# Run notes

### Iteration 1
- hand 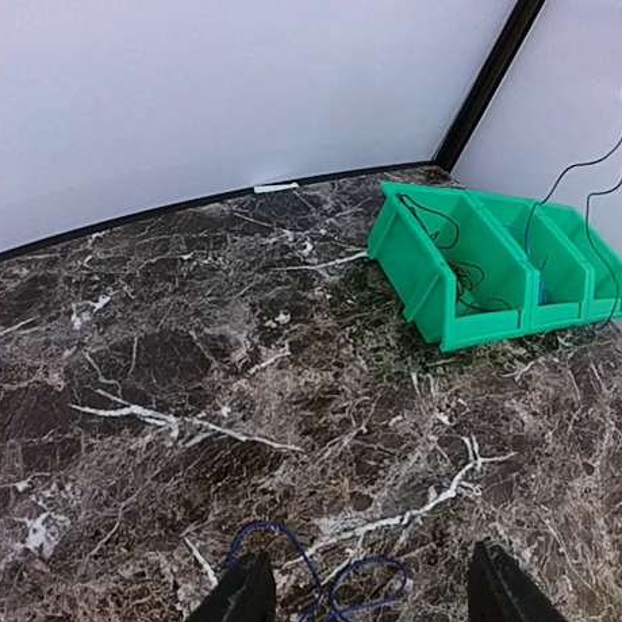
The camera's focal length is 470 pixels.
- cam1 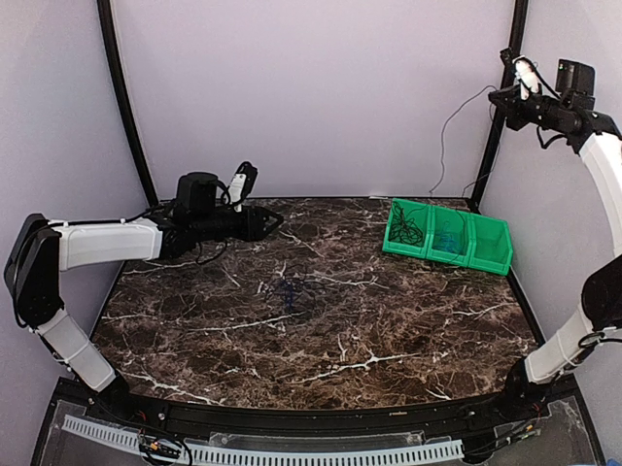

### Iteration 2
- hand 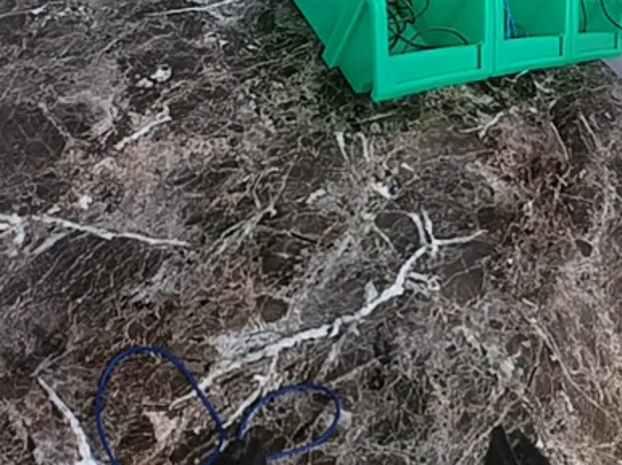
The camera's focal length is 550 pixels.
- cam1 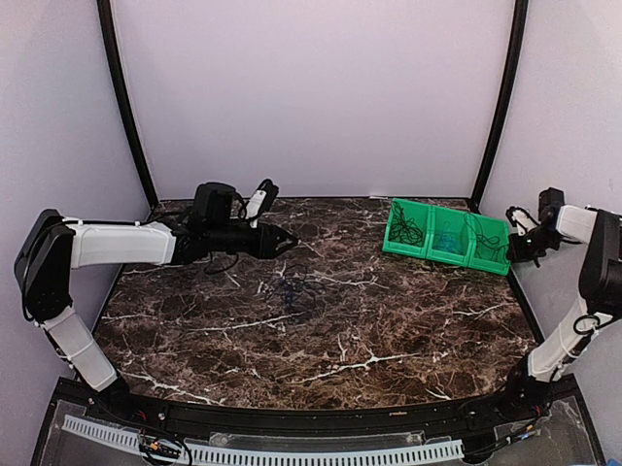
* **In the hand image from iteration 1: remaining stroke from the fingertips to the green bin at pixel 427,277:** 33.7 centimeters.
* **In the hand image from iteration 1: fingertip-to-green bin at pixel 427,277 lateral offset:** 5.5 centimeters right.
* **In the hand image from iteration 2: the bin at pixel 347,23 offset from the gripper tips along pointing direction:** 32.6 centimeters.
